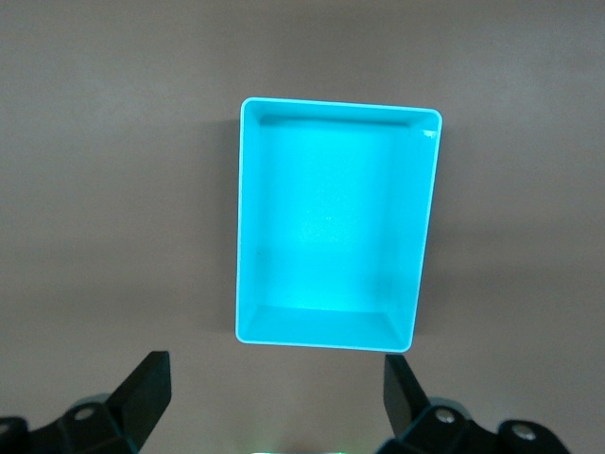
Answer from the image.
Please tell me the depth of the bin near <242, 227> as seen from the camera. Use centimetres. 46.5 cm, roughly.
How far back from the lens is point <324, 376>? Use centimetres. About 60.6 cm.
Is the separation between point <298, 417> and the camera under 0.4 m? No
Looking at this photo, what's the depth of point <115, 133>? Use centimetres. Maybe 53.0 cm.
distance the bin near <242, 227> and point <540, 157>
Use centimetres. 43.9 cm or so.
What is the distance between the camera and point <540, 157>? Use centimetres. About 52.9 cm.
